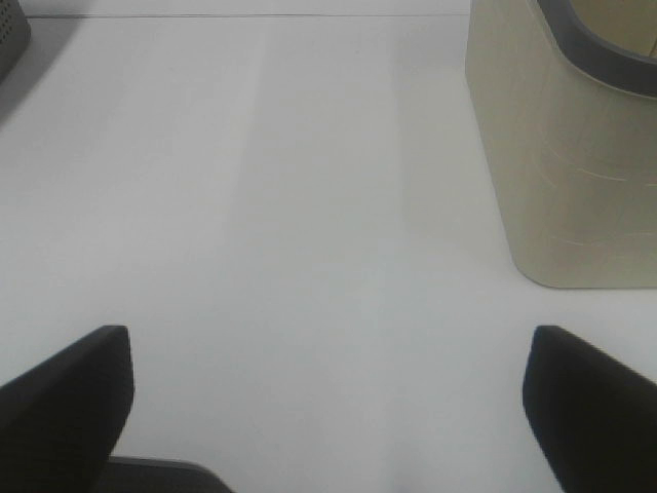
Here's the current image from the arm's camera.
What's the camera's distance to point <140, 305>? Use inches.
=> 16.3 inches.
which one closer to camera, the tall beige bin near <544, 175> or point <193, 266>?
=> The tall beige bin near <544, 175>.
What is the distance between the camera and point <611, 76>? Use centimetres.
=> 25.4 centimetres.
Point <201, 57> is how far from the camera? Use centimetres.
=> 64.9 centimetres.
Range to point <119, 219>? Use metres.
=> 0.476 metres.
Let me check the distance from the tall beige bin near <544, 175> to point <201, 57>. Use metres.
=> 0.469 metres.
